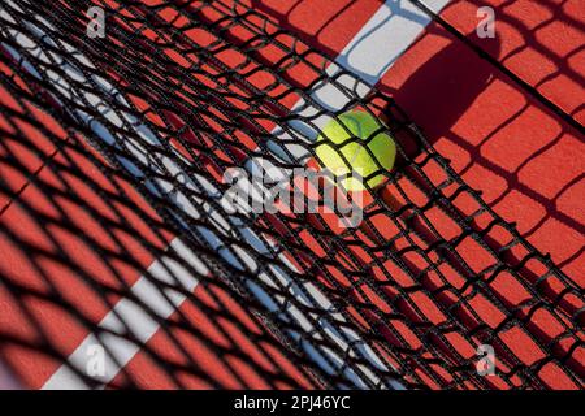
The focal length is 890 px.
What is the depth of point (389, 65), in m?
0.827
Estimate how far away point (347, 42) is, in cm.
85.1
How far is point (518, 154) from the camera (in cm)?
77.6
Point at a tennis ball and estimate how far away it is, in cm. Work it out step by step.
Pixel: (356, 150)
Edge pixels: (328, 124), (384, 177)
Span in the image = √((384 − 328)² + (177 − 124)²) = 77 px
True span ≈ 6.5 cm
Depth = focal length × true span ÷ span in the image = 890 × 6.5 ÷ 77 = 75.1 cm
